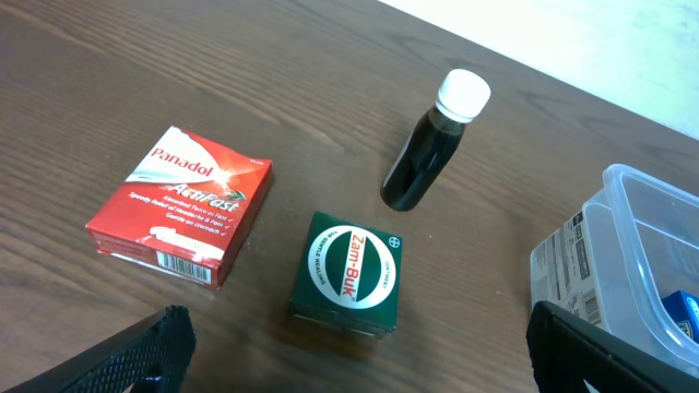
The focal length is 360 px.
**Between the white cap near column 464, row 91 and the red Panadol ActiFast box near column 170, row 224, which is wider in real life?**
red Panadol ActiFast box

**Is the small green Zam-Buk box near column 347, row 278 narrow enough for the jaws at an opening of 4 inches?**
Yes.

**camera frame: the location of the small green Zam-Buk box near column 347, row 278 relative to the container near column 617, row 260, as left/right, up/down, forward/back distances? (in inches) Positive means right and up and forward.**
(-6.3, -0.4, 0.1)

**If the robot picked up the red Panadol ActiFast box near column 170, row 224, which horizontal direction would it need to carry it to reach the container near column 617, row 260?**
right

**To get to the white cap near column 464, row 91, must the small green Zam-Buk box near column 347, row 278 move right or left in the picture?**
right

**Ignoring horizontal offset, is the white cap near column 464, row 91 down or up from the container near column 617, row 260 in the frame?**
up

